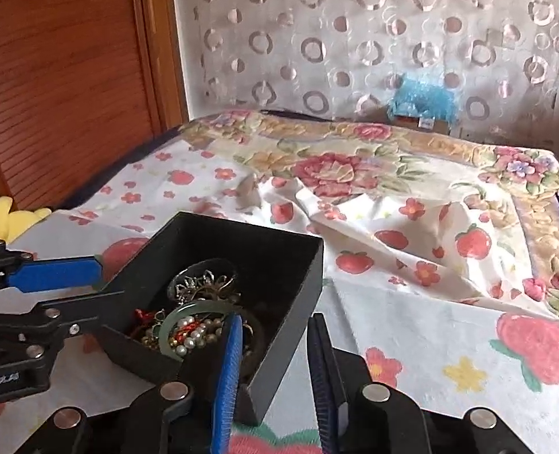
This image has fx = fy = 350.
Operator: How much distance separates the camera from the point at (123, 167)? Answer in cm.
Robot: 100
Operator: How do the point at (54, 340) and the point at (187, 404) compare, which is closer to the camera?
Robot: point at (187, 404)
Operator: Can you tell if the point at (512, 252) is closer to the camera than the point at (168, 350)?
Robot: no
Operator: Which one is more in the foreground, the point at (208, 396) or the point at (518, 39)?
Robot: point at (208, 396)
